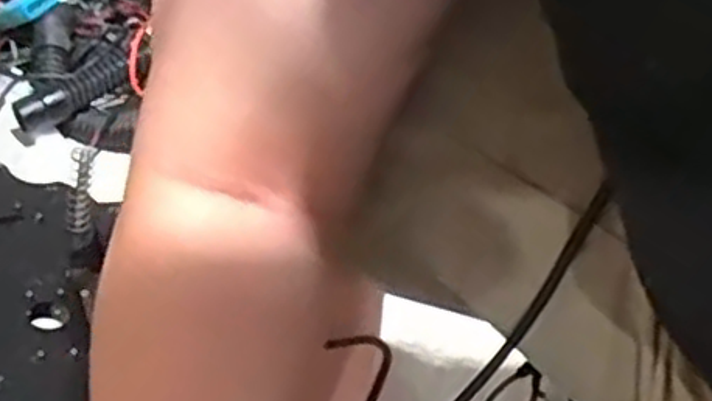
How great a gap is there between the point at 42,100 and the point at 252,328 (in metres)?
0.820

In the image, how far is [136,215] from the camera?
1.150 feet

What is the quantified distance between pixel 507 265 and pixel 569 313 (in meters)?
0.033

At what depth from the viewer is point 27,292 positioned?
0.838 metres

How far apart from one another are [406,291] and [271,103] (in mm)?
225

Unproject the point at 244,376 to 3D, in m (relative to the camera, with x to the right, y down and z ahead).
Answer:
(-0.045, 0.072, 0.375)

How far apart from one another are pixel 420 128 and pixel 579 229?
76 mm

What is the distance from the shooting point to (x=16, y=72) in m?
1.218

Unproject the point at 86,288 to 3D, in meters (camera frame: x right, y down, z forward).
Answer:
(-0.268, 0.086, 0.888)

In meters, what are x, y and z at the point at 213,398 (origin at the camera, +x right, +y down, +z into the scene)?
(-0.058, 0.081, 0.370)

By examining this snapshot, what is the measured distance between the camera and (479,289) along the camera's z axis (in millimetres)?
433

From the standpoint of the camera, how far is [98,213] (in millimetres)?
916

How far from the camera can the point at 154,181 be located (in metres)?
0.343

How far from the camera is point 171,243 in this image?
35.0 centimetres

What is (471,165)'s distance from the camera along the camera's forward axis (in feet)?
1.298

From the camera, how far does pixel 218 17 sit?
0.314m
